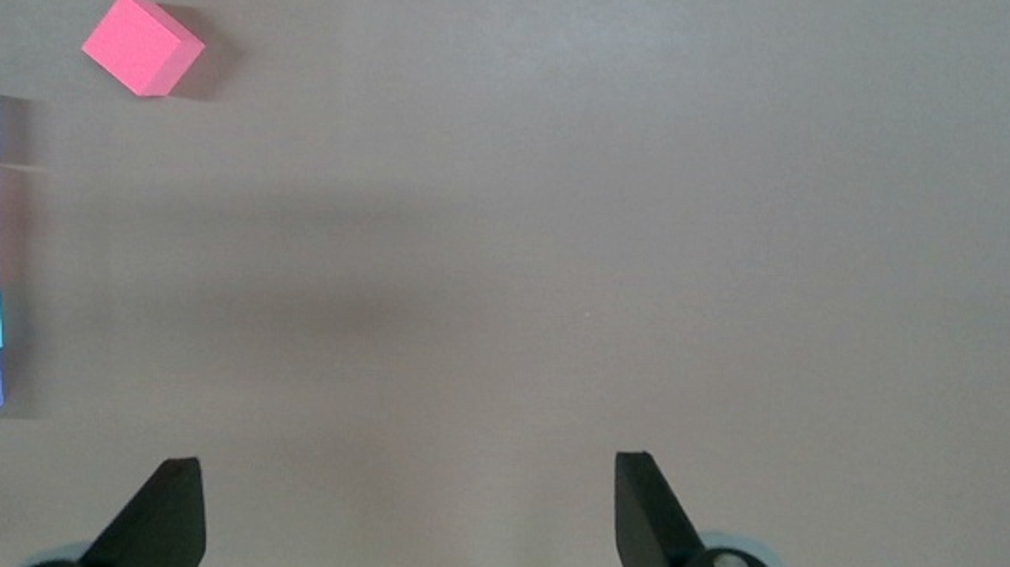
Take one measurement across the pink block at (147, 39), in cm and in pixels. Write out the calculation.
True span ≈ 6.6 cm
Opposite edges: (118, 78), (166, 15)
Apparent span = √((166 - 118)² + (78 - 15)²) = 79 px
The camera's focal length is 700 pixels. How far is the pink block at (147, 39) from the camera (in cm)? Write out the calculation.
Distance = focal length × true span / apparent span = 700 × 6.6 / 79 = 58.5 cm
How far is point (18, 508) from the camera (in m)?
0.708
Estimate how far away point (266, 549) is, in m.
0.716
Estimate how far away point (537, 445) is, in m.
0.697
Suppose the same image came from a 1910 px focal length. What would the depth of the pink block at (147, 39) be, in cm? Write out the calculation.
Distance = focal length × true span / apparent span = 1910 × 6.6 / 79 = 159.6 cm
